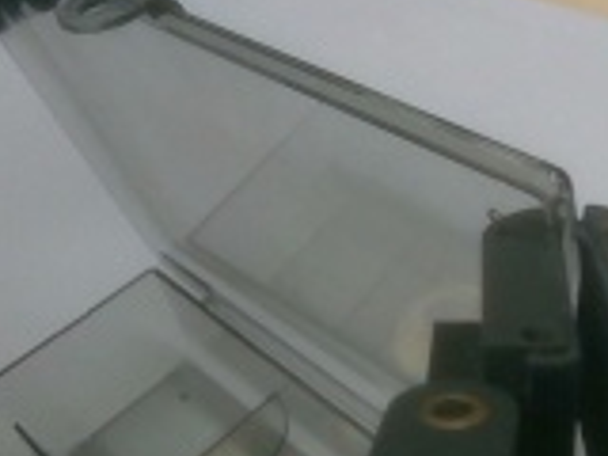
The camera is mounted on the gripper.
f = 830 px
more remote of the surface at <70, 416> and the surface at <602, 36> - the surface at <602, 36>
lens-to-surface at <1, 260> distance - 39.6 centimetres
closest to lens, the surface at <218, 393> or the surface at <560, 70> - the surface at <218, 393>
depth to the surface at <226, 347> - 28.8 centimetres
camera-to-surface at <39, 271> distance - 38.6 centimetres
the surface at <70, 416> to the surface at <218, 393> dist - 4.7 centimetres
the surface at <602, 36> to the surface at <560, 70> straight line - 3.9 centimetres
